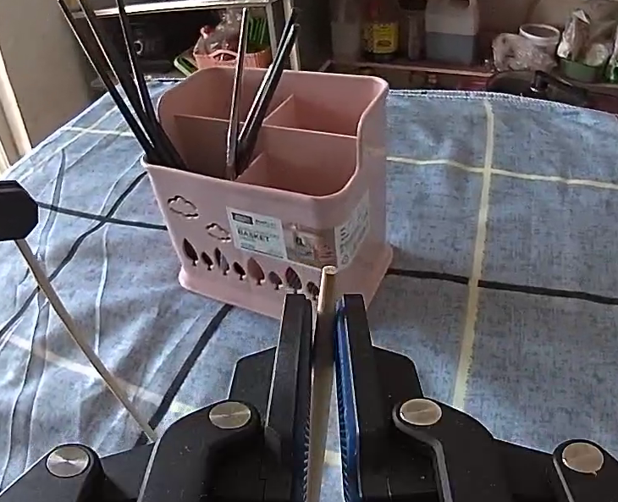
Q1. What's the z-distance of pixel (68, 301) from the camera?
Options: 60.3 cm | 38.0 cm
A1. 38.0 cm

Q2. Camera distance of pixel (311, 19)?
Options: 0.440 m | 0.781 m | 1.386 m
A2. 1.386 m

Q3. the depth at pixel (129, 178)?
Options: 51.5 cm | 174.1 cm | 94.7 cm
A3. 51.5 cm

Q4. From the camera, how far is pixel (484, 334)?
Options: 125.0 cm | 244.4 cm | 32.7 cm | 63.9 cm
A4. 32.7 cm

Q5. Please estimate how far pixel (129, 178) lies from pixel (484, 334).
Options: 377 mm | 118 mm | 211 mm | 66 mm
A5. 377 mm

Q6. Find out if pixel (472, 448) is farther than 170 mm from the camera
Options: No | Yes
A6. No

